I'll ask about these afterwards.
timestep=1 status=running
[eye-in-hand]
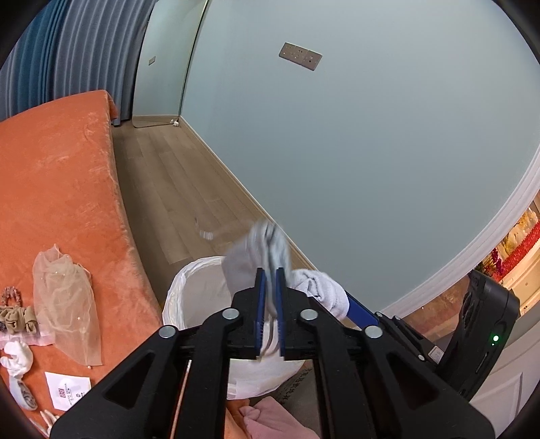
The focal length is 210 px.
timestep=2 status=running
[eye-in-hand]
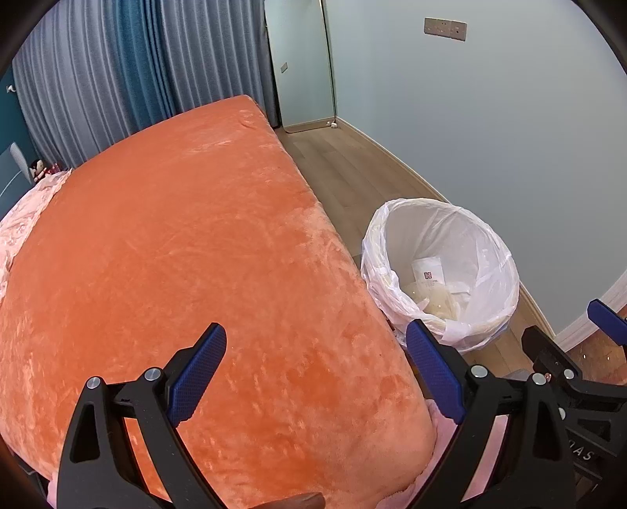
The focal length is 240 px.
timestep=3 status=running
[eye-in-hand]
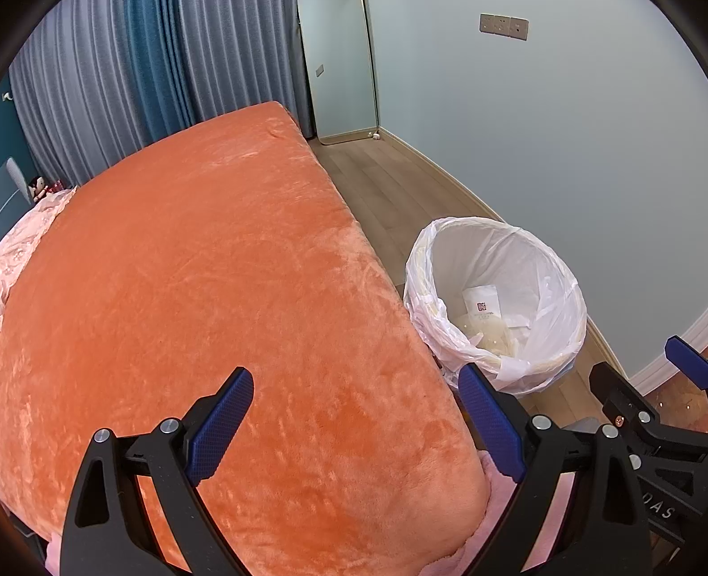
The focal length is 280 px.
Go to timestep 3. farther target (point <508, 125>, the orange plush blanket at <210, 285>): point <508, 125>
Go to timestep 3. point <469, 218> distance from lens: 383 millimeters
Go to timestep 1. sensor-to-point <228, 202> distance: 1268 millimeters
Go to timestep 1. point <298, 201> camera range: 1049 millimeters
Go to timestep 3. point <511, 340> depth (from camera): 437 millimeters
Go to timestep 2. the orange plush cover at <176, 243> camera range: 398 millimeters
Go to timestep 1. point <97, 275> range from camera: 271 millimeters
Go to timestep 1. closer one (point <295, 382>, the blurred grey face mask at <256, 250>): the blurred grey face mask at <256, 250>
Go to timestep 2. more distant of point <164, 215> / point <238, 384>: point <164, 215>
